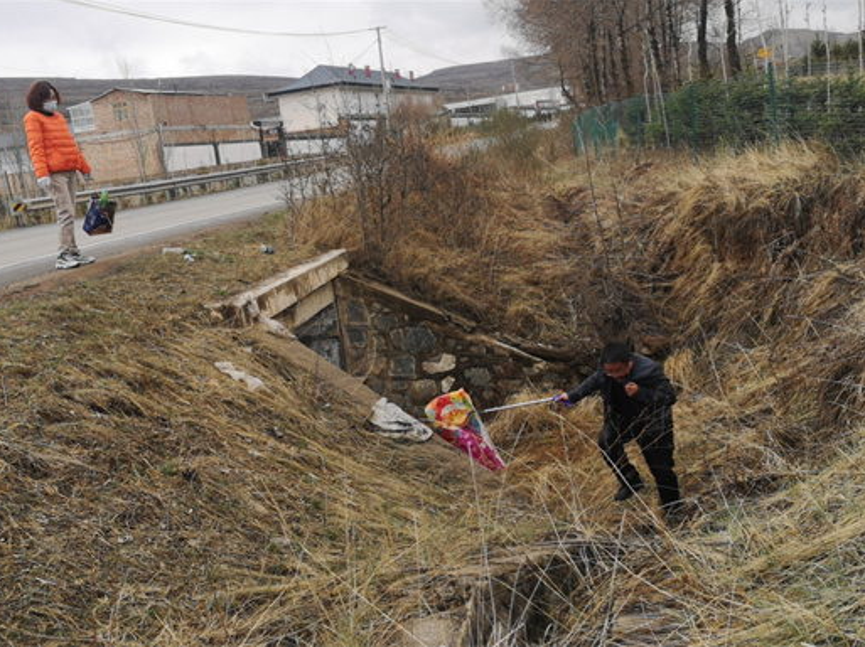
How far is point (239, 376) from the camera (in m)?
5.621
